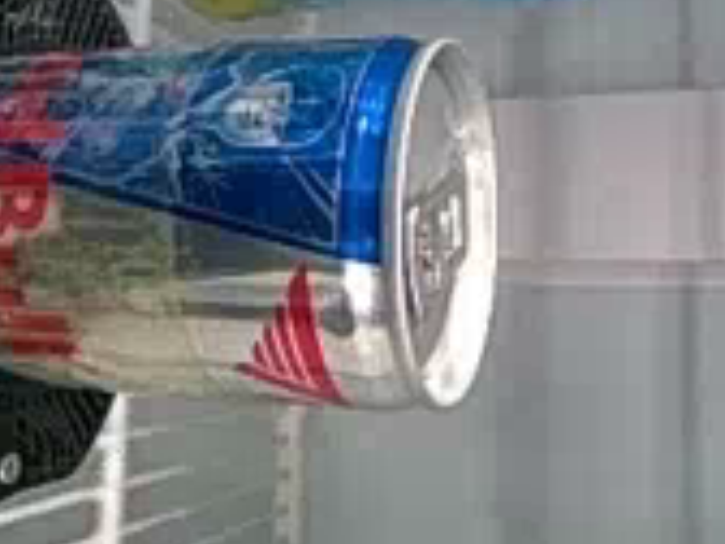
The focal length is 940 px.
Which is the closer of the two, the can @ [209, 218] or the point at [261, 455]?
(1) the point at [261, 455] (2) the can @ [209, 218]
(2)
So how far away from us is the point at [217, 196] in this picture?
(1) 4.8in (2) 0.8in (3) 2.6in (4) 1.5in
(1)
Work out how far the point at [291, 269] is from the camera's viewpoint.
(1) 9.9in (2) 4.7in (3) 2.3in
(2)
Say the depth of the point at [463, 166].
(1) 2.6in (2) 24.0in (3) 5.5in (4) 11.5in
(3)
